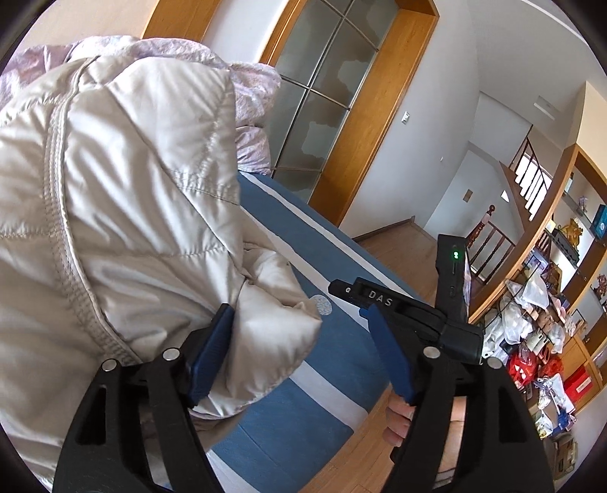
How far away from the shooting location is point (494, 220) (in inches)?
113.92

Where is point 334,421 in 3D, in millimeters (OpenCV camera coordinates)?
(30, 168, 179)

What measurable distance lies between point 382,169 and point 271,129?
87.2cm

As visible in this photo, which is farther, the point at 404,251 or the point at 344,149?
the point at 404,251

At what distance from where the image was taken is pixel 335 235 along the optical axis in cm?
47.8

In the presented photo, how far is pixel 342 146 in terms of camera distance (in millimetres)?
1472

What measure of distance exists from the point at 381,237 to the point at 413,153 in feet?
2.982

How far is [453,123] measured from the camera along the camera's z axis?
203.1 cm

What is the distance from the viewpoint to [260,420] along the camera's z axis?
16.0 centimetres

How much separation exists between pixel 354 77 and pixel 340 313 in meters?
1.536

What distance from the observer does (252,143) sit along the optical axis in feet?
1.814

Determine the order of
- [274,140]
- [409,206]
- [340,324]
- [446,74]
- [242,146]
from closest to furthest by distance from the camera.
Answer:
[340,324] → [242,146] → [274,140] → [446,74] → [409,206]

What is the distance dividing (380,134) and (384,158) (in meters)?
0.234

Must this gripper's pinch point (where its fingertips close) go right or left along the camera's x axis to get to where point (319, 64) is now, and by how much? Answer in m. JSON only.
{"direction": "right", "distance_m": 0.090}

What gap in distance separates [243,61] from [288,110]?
60.0cm

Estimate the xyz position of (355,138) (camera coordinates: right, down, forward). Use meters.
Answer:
(0.344, -0.713, 1.397)

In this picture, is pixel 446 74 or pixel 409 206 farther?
pixel 409 206

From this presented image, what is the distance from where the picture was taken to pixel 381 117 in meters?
1.244

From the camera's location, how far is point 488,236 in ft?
9.283

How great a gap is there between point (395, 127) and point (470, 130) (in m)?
2.801

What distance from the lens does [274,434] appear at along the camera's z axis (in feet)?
0.501

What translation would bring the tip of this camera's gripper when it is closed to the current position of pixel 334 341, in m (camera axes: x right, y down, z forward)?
(0.037, 0.077, 0.129)

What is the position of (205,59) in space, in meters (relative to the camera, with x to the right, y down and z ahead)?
(-0.212, -0.405, 0.352)

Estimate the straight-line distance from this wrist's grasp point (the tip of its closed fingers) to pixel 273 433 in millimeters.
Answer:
130

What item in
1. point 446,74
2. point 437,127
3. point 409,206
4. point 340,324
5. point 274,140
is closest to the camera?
point 340,324

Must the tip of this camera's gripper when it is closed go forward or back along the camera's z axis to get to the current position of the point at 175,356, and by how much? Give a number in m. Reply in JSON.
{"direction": "back", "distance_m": 0.063}
